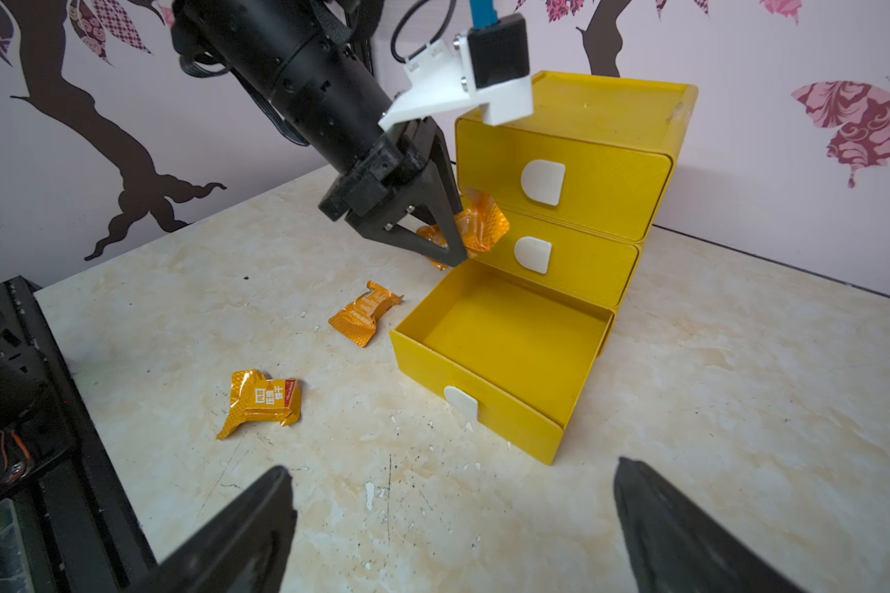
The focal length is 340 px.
To be in line with the bottom drawer at (508, 338), the fingertips should slide 6.0cm right.
For a straight-on approach to the white tab handle at (543, 183), shift the end effector 7.4cm right and 3.3cm up.
For the tool tip to get to the orange packet at (485, 221), move it 2.0cm right, 1.6cm up and 19.2cm forward.
